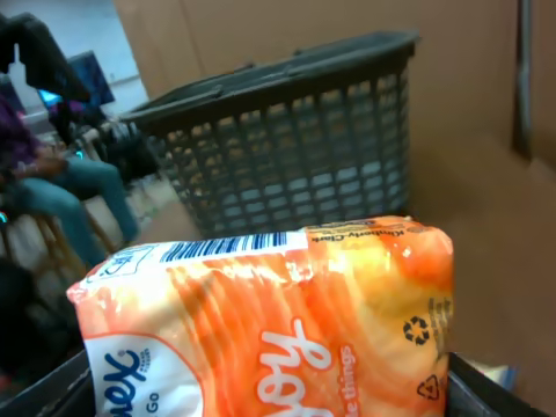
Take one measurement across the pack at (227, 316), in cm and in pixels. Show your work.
True size ≈ 6.9 cm
Opposite edges: (78, 316), (451, 316)
Size in the image = 451 - 78 = 373 px
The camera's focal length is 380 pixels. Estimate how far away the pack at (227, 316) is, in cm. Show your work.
Depth = focal length × true size / size in the image = 380 × 6.9 / 373 = 7.0 cm
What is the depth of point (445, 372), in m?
0.067
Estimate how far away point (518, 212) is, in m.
0.541
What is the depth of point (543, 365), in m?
0.335
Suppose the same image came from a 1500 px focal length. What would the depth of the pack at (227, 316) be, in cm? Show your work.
Depth = focal length × true size / size in the image = 1500 × 6.9 / 373 = 27.7 cm
